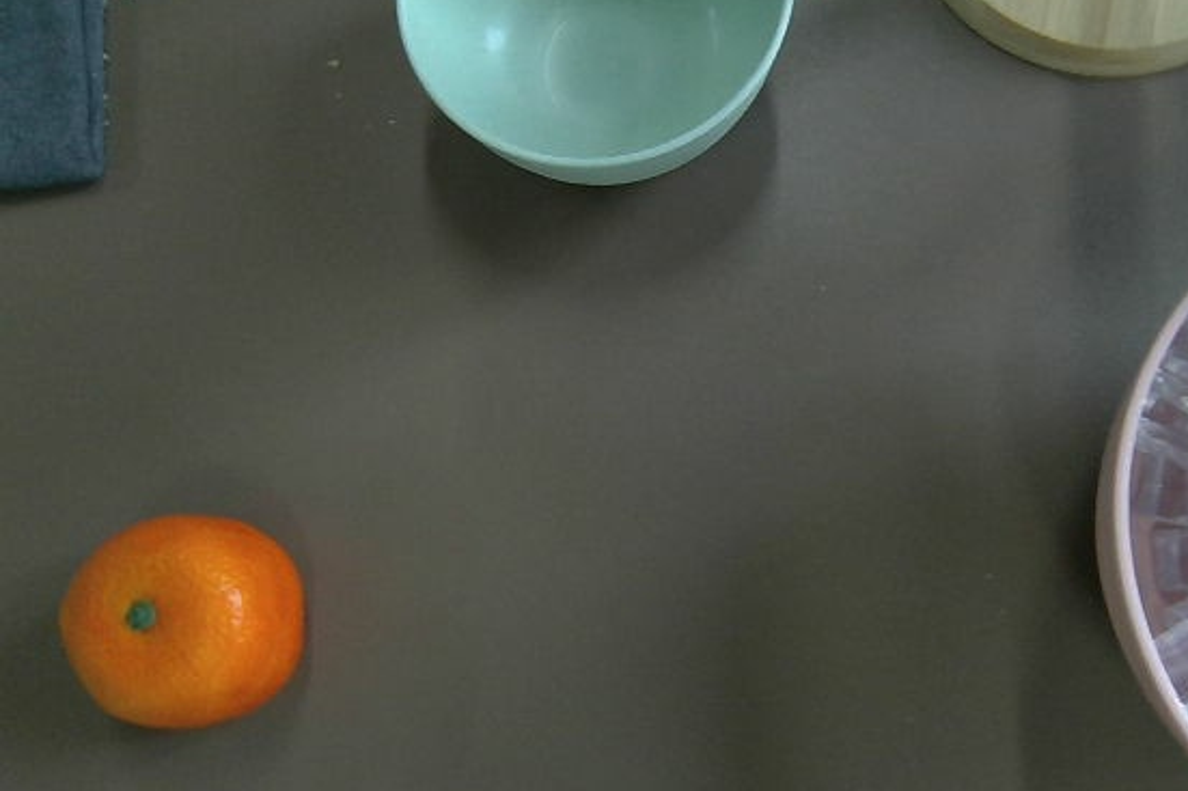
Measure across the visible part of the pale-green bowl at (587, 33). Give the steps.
Physical size ≈ 12.3 cm
Edge pixels: (408, 61), (772, 61)
Size in pixels = 772 - 408 = 364 px
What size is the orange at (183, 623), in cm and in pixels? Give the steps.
Physical size ≈ 6.9 cm
Edge pixels: (183, 516), (183, 729)
Size in pixels = 729 - 516 = 213 px
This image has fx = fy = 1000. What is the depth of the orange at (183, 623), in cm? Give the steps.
Depth = focal length · physical size / size in pixels = 1000 · 6.9 / 213 = 32.4 cm
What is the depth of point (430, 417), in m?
0.38
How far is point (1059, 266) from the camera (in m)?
0.37
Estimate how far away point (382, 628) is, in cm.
36.5
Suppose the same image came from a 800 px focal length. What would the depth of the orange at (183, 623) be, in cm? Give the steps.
Depth = focal length · physical size / size in pixels = 800 · 6.9 / 213 = 25.9 cm
